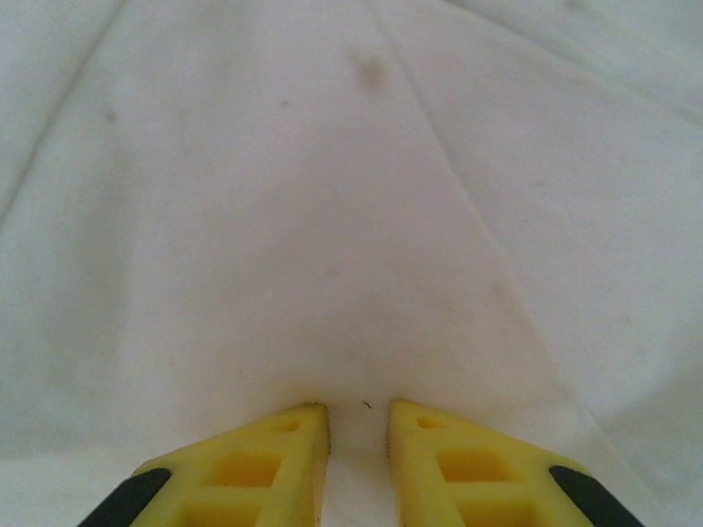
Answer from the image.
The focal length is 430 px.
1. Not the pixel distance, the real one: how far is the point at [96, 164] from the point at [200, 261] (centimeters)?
Roughly 2.8 cm.
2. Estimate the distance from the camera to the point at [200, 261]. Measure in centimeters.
Roughly 8.8 cm.
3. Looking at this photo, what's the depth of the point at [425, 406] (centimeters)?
Roughly 8.6 cm.
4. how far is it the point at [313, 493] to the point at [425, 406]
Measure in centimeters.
Roughly 2.7 cm.
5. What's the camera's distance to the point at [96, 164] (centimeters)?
Roughly 8.4 cm.
